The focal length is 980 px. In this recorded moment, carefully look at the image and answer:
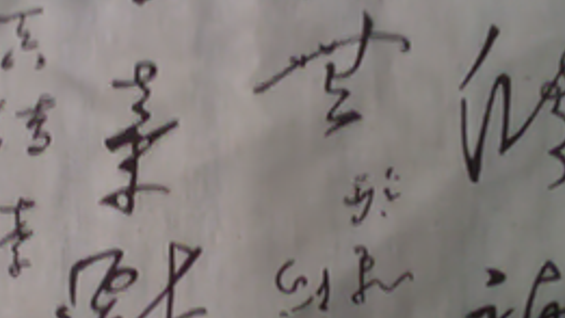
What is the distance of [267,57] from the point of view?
28.2cm

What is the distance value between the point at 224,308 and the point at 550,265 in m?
0.094

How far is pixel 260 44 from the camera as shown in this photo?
0.282 metres

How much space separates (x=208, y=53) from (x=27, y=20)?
52mm

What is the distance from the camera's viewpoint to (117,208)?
27.4cm

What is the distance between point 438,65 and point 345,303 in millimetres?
73

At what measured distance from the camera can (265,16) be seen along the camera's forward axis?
28.3 cm

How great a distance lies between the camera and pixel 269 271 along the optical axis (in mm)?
278

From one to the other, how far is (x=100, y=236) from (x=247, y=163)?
0.047 m

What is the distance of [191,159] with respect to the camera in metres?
0.277

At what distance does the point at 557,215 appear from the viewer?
288mm

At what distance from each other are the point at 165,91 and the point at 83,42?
0.027 meters

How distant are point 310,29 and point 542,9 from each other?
0.066 metres

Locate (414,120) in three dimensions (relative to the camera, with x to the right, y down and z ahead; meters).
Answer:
(0.037, -0.011, 0.285)

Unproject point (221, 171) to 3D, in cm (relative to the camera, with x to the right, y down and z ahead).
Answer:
(-1.7, 0.4, 27.8)

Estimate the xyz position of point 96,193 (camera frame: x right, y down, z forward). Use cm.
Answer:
(-5.3, 1.0, 27.4)

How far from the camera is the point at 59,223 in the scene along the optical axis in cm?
27.2

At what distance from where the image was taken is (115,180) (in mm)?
274
